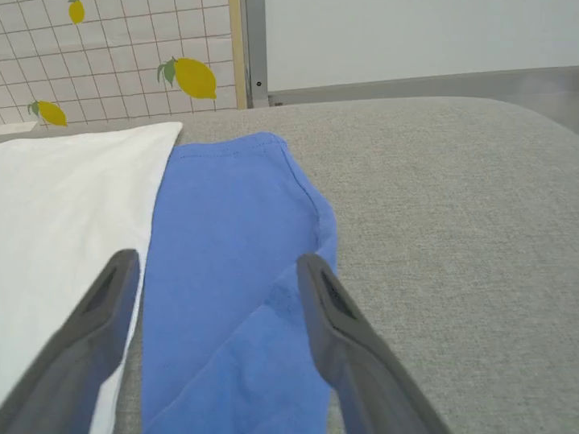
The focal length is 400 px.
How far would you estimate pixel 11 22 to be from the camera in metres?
0.69

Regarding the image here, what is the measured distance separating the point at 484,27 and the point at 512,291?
97.3cm

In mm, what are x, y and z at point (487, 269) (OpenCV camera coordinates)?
(94, 26, 215)

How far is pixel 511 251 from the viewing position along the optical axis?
0.744 feet

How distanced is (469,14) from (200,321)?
1.03 meters

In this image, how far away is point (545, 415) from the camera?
0.533 feet

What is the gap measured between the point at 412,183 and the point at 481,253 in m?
0.06

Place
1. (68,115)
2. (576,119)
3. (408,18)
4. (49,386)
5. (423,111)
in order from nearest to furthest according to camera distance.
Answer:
(49,386)
(423,111)
(68,115)
(408,18)
(576,119)

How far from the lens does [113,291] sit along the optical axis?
8.3 centimetres

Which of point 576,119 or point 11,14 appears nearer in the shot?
point 11,14

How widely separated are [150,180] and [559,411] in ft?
0.78

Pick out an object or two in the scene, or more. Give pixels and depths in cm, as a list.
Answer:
- blue cloth (236, 261): 21.0 cm

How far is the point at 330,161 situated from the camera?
29.0 centimetres

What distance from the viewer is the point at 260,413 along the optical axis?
148 mm

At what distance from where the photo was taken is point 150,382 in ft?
0.51

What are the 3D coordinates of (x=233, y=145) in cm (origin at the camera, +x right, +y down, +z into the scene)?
(-4.2, -5.4, 29.9)

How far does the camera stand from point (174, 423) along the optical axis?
0.428 ft

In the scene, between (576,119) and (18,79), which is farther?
(576,119)
